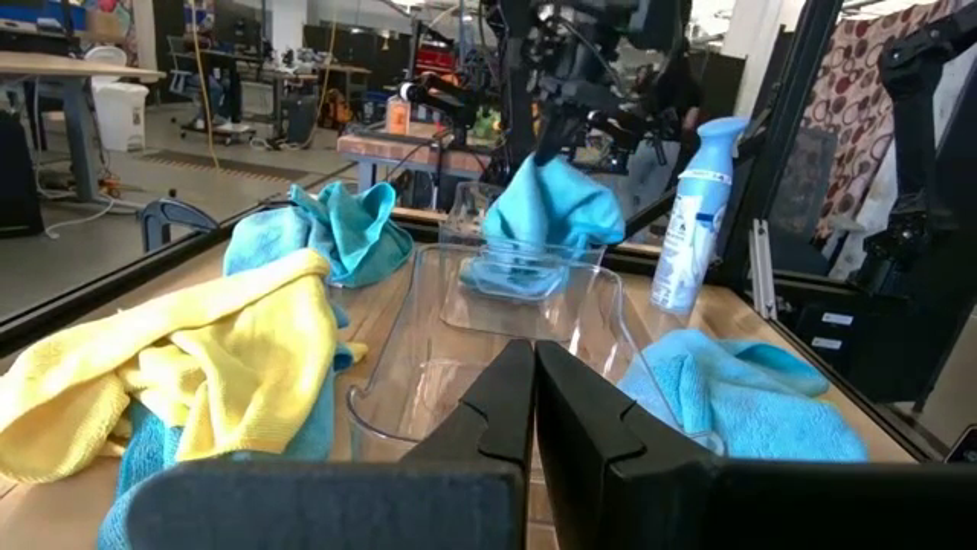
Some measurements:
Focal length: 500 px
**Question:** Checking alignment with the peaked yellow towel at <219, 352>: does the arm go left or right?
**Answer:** The peaked yellow towel at <219, 352>? left.

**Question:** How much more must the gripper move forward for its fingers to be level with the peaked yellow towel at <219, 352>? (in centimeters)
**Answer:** Roughly 18.1 centimeters ahead of the tips.

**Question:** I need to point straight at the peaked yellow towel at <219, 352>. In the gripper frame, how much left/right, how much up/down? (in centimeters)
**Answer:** Move the gripper 18.5 centimeters to the left and 9.5 centimeters down.

